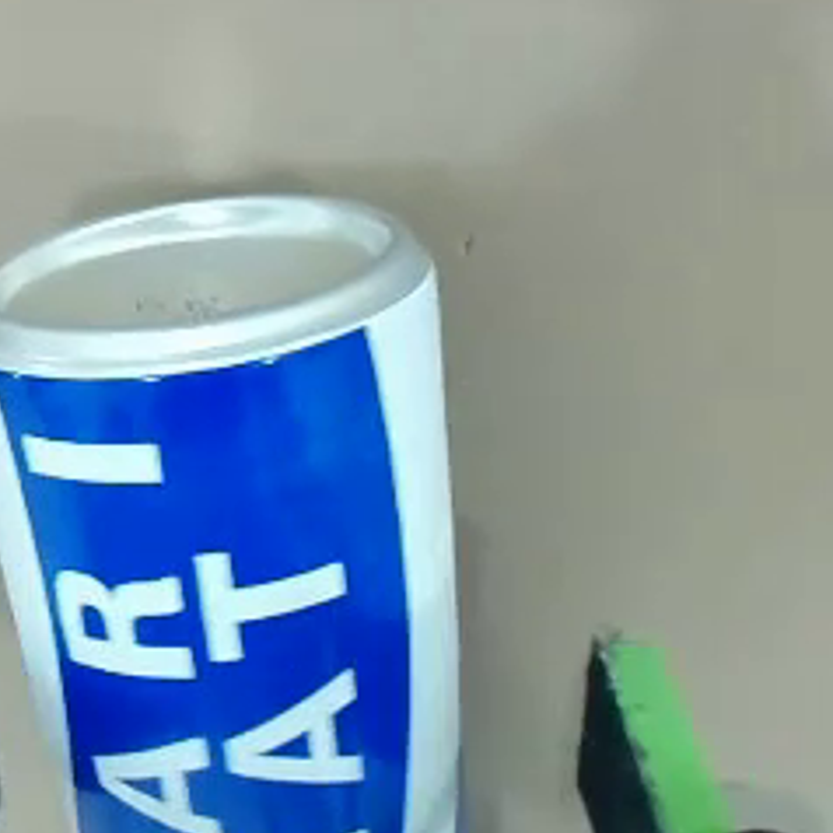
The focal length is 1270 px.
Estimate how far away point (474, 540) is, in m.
0.167
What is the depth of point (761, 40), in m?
0.136
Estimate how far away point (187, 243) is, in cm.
13.7
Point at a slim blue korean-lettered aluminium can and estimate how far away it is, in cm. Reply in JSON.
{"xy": [201, 379], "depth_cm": 11.3}
